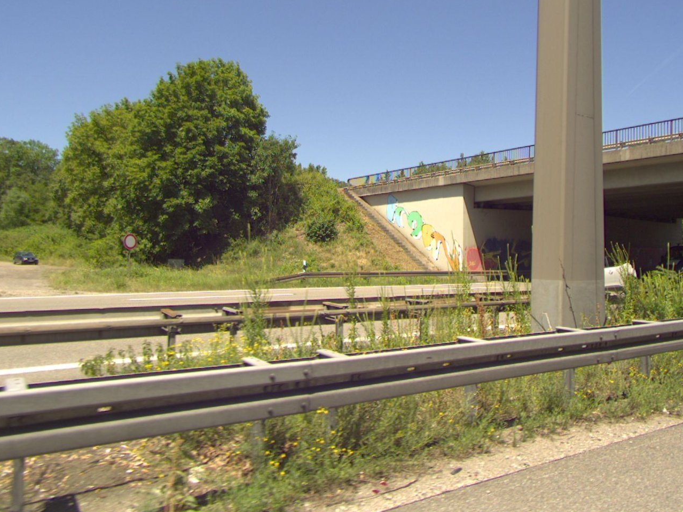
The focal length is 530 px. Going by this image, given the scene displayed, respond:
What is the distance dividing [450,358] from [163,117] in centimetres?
3506

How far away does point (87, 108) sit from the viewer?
44.1m

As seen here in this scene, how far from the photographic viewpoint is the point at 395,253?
1401 inches

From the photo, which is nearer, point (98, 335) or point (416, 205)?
point (98, 335)

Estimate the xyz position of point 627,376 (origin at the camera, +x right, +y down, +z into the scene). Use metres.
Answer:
(2.80, 1.13, 5.31)

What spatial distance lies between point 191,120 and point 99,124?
15263 millimetres

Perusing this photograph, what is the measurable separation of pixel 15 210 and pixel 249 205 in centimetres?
2808

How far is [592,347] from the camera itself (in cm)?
486

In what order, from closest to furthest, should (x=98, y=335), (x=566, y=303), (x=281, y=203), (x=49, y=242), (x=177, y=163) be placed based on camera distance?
1. (x=98, y=335)
2. (x=566, y=303)
3. (x=49, y=242)
4. (x=177, y=163)
5. (x=281, y=203)

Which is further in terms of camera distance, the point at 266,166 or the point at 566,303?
the point at 266,166

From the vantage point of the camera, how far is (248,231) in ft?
125

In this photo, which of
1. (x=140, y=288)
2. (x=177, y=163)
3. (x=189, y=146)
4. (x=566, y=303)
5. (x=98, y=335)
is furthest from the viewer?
(x=177, y=163)

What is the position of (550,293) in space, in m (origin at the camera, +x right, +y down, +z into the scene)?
(2.53, 0.43, 6.50)

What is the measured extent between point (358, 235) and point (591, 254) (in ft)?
97.1

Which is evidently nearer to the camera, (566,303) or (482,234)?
(566,303)

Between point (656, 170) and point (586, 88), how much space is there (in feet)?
76.1

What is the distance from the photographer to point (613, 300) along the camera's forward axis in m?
8.89

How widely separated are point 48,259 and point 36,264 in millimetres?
876

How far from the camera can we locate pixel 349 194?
42.4m

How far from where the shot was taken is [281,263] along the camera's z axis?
33.2m

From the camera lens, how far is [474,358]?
4.04 m

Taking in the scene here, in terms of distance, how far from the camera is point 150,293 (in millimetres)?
18040

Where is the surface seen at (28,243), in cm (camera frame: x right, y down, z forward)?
(-624, -25, 1022)
